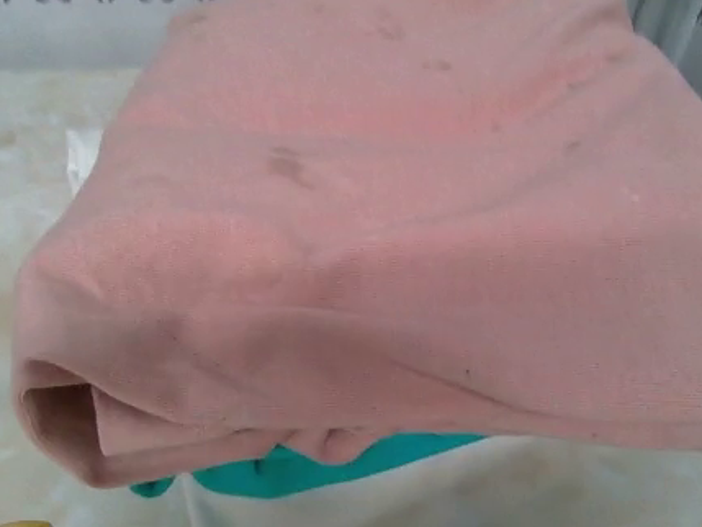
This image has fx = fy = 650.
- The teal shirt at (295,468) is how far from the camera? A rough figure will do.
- about 0.17 m
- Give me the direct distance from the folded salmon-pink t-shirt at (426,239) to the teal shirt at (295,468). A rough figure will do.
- about 0.07 m
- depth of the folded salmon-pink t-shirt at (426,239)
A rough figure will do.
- about 0.15 m
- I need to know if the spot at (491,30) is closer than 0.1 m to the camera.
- no
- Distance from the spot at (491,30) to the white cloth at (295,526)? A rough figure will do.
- about 0.20 m
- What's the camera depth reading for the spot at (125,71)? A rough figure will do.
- about 0.42 m
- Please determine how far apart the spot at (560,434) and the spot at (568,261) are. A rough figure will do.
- about 0.04 m
